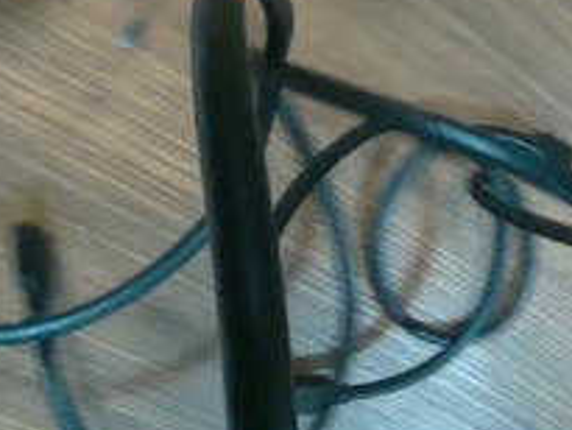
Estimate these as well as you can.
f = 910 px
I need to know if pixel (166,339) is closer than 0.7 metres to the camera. Yes.
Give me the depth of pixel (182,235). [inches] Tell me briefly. The distance from the camera to pixel (182,235) is 11.7 inches.
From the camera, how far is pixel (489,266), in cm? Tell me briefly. The camera is separated from pixel (489,266) by 35.3 centimetres.
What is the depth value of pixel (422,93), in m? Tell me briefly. From where the picture was taken, pixel (422,93) is about 0.326 metres away.
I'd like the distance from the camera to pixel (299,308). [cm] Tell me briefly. From the viewpoint of this photo, pixel (299,308) is 32.1 centimetres away.
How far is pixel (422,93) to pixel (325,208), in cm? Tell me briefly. Pixel (422,93) and pixel (325,208) sit about 5.4 centimetres from each other.
